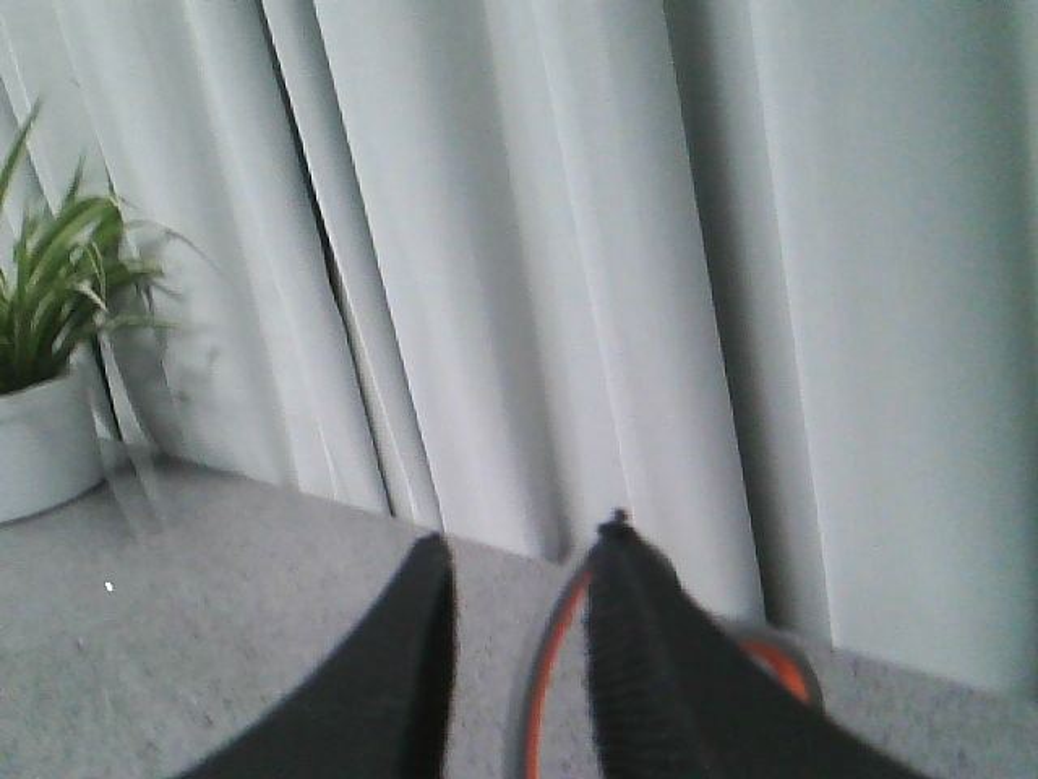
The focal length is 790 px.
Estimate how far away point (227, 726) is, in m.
0.069
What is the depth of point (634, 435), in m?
0.462
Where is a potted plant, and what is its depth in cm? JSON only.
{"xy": [70, 276], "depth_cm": 80.8}
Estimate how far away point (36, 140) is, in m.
0.879
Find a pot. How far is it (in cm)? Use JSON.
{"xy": [49, 437], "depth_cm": 83.3}
